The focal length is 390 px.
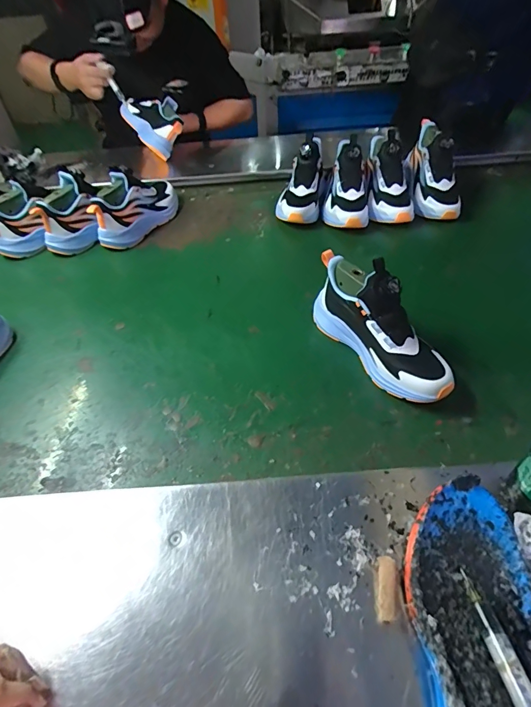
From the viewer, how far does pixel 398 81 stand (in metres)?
1.359

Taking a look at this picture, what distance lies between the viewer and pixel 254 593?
356 mm

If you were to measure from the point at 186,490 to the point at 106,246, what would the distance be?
0.569 metres

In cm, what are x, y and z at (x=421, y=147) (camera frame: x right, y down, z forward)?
(34.8, -45.9, 86.7)

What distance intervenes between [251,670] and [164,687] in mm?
72

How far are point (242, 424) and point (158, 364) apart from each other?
0.551 feet

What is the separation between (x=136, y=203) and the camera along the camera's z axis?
0.798 meters

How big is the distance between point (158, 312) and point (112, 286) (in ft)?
0.432

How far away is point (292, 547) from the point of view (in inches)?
14.99

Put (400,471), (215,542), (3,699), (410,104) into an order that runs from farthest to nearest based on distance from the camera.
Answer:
1. (410,104)
2. (400,471)
3. (215,542)
4. (3,699)

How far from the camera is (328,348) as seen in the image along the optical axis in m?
0.605

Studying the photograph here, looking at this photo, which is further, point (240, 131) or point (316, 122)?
point (316, 122)

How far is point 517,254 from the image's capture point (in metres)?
1.170

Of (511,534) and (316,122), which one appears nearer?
(511,534)

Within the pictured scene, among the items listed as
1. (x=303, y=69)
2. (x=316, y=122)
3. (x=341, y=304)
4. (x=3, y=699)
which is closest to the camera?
(x=3, y=699)

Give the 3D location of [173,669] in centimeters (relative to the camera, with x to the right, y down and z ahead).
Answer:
(-7.6, 26.2, 32.3)

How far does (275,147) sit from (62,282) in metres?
1.277

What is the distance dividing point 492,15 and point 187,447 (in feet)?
4.072

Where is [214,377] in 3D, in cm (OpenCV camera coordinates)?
(-7.3, 3.5, 56.4)

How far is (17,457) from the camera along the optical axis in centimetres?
49.1

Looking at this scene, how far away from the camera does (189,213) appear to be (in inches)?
35.24

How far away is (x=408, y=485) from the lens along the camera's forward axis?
1.365 ft

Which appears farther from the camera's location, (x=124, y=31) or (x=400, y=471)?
(x=124, y=31)
